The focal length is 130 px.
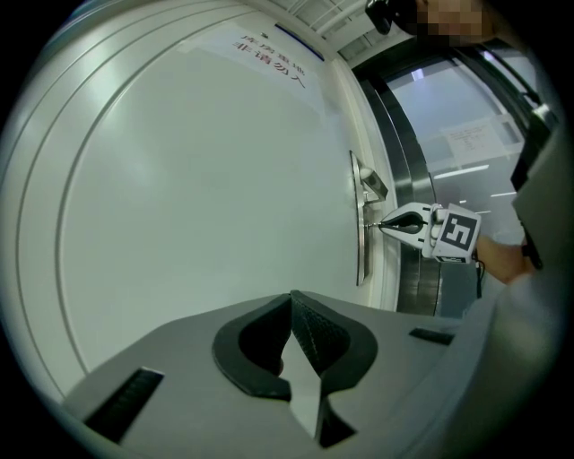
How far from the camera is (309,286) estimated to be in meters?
0.18

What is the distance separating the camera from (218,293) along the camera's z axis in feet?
0.37

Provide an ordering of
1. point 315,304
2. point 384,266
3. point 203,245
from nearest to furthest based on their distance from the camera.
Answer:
point 315,304, point 203,245, point 384,266

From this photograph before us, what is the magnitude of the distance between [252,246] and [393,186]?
0.48 metres

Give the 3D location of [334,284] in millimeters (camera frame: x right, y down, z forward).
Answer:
(78, 99, 219)

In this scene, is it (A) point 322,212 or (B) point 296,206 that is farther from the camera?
(A) point 322,212

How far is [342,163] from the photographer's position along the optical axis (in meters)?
0.28

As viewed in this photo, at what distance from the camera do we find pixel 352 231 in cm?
27.4

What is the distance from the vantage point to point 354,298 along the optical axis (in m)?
0.26

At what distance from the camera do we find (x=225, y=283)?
11.8cm

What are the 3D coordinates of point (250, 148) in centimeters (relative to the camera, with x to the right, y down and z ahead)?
(-4.6, -9.6, 14.5)

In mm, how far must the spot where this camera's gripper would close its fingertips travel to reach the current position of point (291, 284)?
58

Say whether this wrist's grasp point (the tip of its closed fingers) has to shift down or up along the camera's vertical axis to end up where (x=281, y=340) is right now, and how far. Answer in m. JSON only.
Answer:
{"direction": "down", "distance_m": 0.033}

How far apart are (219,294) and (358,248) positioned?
27.9 cm

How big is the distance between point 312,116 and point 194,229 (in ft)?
0.98

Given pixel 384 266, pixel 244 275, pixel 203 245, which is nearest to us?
pixel 203 245

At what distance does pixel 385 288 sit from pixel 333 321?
357mm

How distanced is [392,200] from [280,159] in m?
0.39

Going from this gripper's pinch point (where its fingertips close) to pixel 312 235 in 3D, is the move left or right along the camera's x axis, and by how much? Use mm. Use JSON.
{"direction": "right", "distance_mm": 26}

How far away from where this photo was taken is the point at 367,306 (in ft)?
0.99

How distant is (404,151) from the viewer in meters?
0.58

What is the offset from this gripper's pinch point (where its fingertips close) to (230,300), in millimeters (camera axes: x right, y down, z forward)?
(-67, 18, 8)

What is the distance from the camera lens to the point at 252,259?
0.14 m

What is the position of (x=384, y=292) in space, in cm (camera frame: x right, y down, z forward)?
(25.7, 17.5, 30.2)

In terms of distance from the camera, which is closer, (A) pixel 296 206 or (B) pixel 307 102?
(A) pixel 296 206

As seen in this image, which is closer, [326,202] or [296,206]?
[296,206]

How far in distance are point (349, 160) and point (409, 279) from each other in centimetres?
56.4
